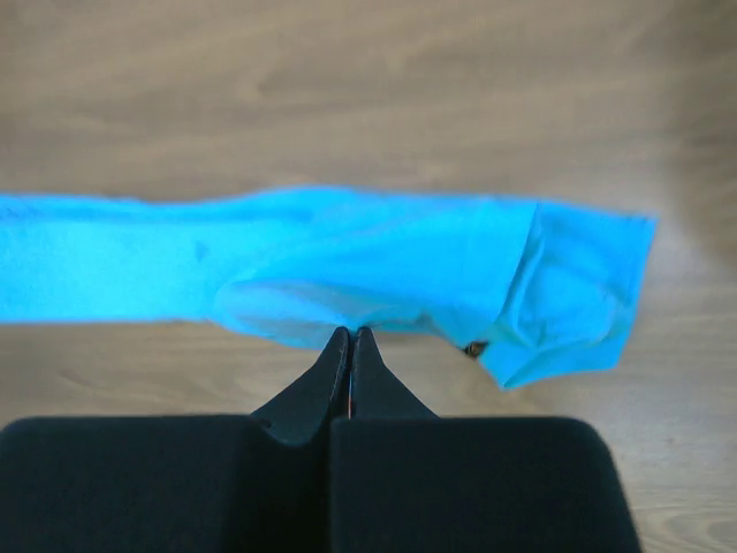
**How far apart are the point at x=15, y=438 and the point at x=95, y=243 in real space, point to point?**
36.4 cm

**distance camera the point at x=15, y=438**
3.4 cm

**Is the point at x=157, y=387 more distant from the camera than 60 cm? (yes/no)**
no

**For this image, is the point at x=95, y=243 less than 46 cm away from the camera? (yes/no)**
yes

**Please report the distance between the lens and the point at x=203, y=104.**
33.6 cm

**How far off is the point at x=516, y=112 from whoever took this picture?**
27.0 cm

